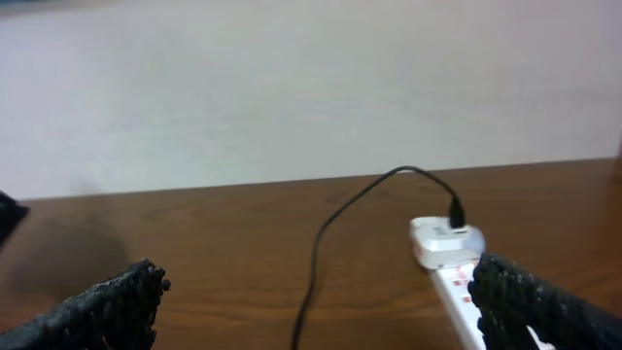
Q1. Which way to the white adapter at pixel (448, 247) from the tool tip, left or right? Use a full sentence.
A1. The lateral correction needed for the white adapter at pixel (448, 247) is to the right.

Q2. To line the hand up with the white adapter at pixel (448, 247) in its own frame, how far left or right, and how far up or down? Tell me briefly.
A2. It's 14.6 centimetres to the right and 13.6 centimetres down.

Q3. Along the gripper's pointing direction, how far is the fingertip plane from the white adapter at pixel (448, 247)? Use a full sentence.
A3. For the fingertips to be even with the white adapter at pixel (448, 247), the arm must advance 19.7 centimetres.

